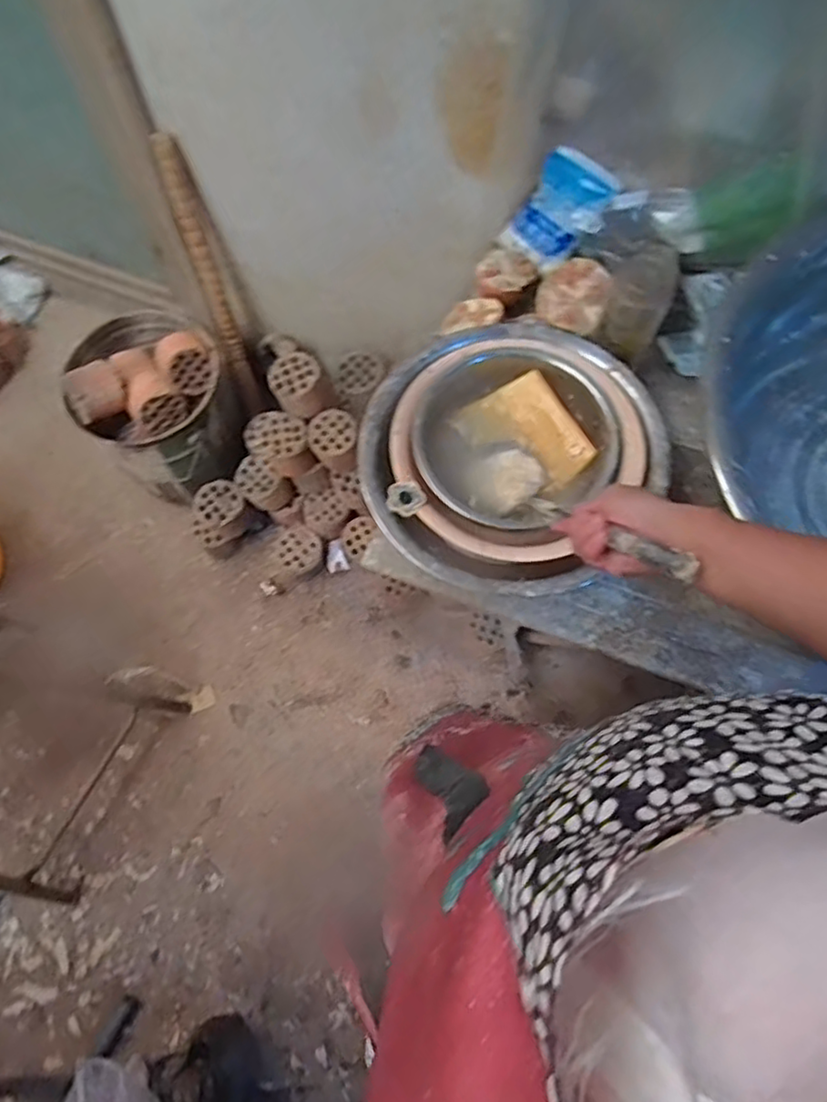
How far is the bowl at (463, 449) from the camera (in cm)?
76.9
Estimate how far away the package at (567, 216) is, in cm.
88.6
